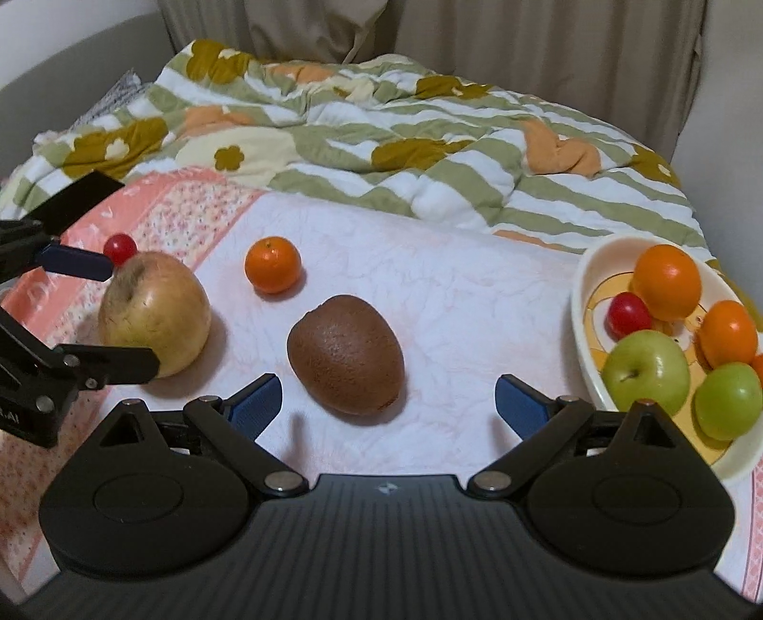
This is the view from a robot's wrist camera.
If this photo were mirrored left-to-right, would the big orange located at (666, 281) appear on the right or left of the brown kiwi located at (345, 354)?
left
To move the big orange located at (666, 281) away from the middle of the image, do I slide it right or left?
right
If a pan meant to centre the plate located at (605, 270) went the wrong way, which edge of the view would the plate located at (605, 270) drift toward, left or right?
right
